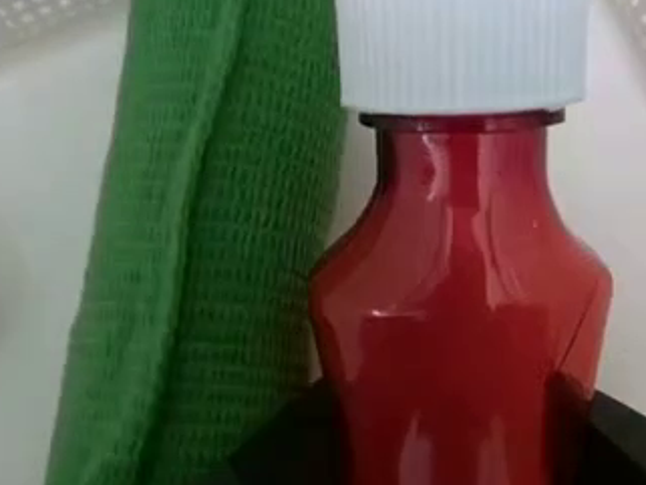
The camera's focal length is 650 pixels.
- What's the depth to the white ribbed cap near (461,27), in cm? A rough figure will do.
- 7 centimeters
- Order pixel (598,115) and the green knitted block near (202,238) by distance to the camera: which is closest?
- the green knitted block near (202,238)
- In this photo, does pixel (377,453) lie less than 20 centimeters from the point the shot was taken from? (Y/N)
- Y
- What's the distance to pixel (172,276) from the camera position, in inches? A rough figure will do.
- 4 inches
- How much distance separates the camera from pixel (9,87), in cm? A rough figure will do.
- 14 centimeters
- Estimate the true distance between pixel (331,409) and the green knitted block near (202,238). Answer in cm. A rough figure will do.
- 3 centimeters
